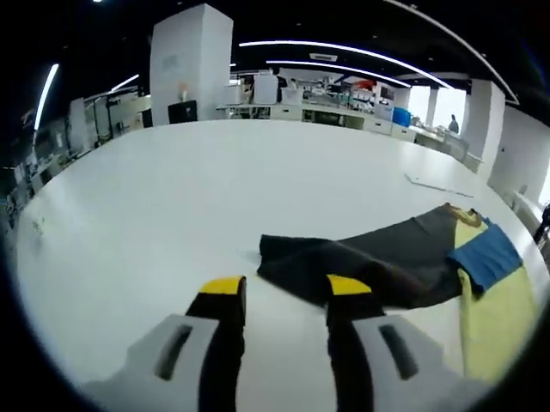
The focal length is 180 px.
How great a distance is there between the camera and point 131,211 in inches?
9.04

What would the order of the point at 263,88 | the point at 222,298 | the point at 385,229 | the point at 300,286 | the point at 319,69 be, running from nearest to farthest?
1. the point at 222,298
2. the point at 300,286
3. the point at 385,229
4. the point at 263,88
5. the point at 319,69

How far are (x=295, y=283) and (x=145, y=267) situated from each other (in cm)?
16.4

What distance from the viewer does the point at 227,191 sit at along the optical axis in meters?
0.28

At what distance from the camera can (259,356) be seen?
0.10m

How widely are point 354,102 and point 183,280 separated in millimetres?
6049

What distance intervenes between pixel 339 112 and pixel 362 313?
247.2 centimetres

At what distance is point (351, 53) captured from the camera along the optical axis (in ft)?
12.18

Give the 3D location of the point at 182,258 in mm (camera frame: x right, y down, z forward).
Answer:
(-109, 61, 169)

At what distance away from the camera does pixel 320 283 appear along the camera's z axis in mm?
139

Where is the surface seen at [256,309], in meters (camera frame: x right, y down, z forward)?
(-0.022, 0.090, 0.133)

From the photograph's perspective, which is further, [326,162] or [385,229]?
[326,162]

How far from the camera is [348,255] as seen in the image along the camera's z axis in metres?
0.14

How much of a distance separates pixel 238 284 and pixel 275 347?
66mm

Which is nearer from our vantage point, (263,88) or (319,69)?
(263,88)

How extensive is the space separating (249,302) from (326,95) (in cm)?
588.4

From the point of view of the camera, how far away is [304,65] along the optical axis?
4835 millimetres

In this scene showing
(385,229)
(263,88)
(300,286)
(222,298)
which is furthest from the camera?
(263,88)

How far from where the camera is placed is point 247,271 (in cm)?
16.3

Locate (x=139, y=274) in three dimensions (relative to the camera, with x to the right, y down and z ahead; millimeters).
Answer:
(-156, 78, 140)

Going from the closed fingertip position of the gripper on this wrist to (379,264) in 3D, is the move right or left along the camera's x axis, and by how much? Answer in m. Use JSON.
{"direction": "right", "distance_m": 0.084}

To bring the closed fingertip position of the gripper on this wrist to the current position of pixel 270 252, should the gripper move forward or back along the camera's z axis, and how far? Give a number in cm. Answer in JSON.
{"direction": "forward", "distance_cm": 4.4}

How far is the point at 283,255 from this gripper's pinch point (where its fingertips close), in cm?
4.0

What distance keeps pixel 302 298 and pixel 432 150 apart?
1146 mm

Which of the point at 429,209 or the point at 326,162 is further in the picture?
the point at 326,162

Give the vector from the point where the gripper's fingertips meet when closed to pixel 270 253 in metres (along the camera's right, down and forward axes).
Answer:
(-0.009, -0.002, 0.044)

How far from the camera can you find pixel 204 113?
2.18m
